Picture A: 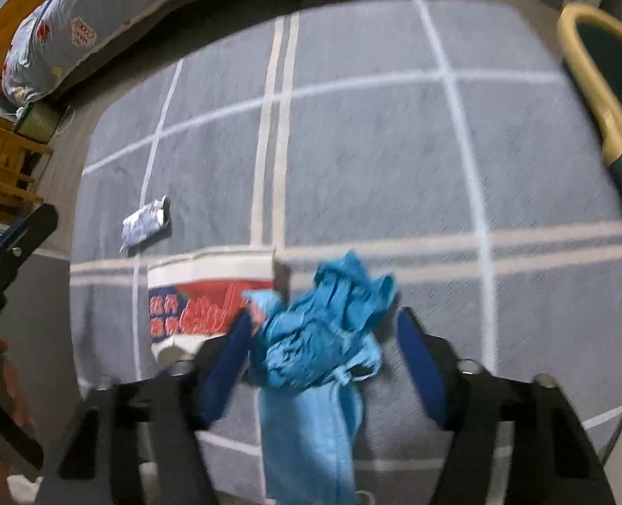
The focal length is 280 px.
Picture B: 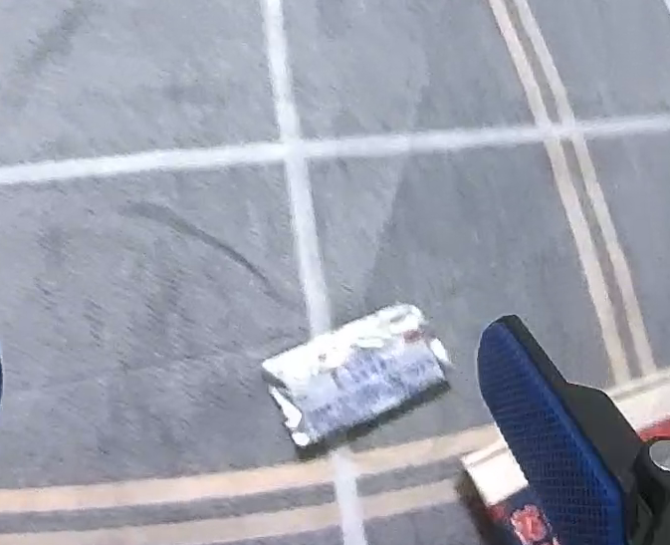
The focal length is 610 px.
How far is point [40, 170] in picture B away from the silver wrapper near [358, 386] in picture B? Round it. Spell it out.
five inches
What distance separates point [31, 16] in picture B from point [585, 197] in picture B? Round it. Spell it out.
ten inches
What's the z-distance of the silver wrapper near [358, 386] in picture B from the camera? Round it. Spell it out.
eight inches
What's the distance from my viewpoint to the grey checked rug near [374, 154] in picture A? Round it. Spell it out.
six inches
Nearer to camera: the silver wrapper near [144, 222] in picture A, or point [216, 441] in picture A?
point [216, 441] in picture A
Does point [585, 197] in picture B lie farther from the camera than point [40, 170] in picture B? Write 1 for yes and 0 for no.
1
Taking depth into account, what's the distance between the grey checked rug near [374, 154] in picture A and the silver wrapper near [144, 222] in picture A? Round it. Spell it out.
seven inches
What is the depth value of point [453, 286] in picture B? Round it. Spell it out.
nine inches
